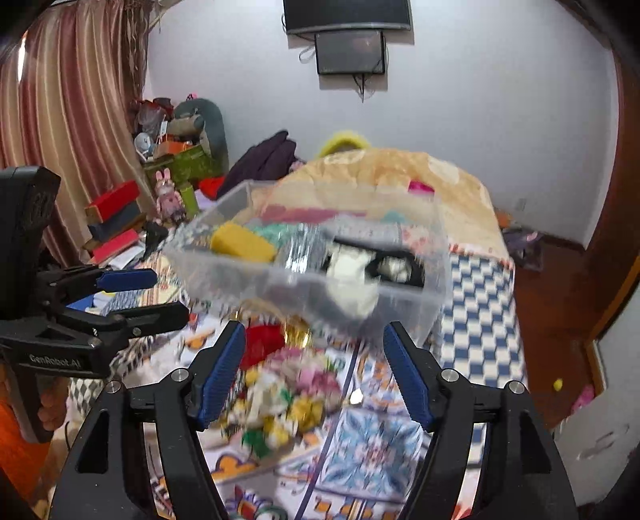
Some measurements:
[request] Determine whether point (397, 70) or point (337, 119) is closer to the camera.
[reply] point (397, 70)
[request] What's the distance from my viewpoint to point (219, 155)? Answer in cm. Just the number.
[reply] 161.9
[request] Find the depth of point (346, 459). Answer in cm. Just the number.
[reply] 12.9
[request] does point (294, 177) exceed 40 cm in distance from the camera
Reply YES or NO.
[reply] YES.
[request] does the camera sit more than 100 cm from point (198, 93)
Reply YES or NO.
[reply] YES.
